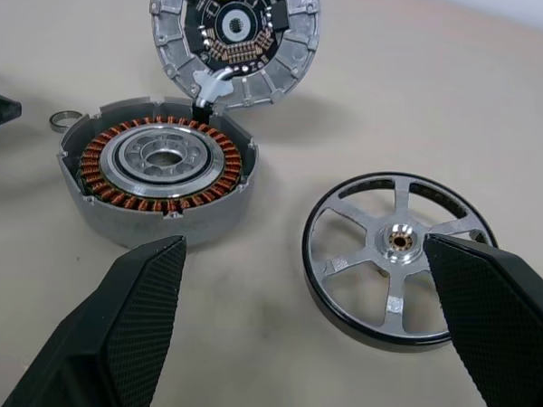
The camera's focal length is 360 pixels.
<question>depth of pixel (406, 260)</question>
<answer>160 millimeters</answer>
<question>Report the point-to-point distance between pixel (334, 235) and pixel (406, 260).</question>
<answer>38 millimeters</answer>
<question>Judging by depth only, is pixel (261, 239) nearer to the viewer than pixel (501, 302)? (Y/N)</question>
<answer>N</answer>
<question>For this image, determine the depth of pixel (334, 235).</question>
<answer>184 millimeters</answer>
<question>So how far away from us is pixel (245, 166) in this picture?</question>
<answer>186 millimeters</answer>
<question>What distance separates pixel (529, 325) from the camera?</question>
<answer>63 millimeters</answer>
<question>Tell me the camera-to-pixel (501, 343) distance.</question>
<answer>70 millimeters</answer>
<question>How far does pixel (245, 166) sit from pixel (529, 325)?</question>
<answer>142 millimeters</answer>
